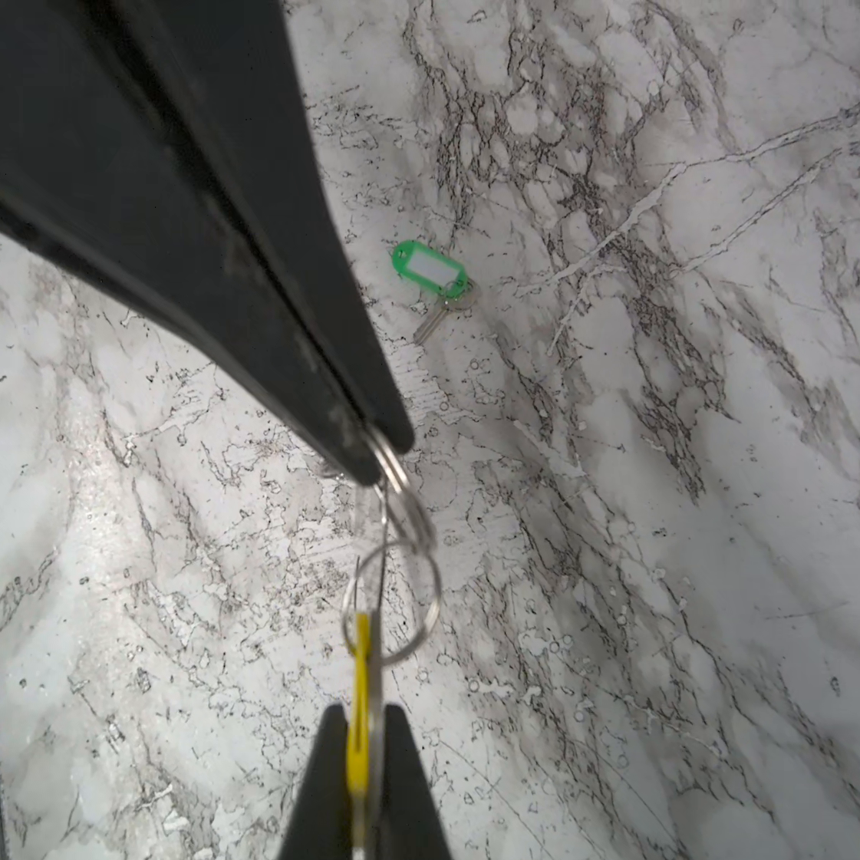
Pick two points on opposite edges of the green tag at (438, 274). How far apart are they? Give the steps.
Actual span ≈ 5.1 cm
Endpoints: (393, 249), (466, 289)
Apparent span = √((466 − 393)² + (289 − 249)²) = 83 px
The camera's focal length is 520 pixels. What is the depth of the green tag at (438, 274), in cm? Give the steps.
Depth = focal length × actual span / apparent span = 520 × 5.1 / 83 = 32.0 cm
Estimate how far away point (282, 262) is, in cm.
5.8
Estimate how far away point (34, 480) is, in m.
0.273
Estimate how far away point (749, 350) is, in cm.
32.1
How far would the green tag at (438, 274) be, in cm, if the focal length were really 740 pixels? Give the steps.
Depth = focal length × actual span / apparent span = 740 × 5.1 / 83 = 45.5 cm
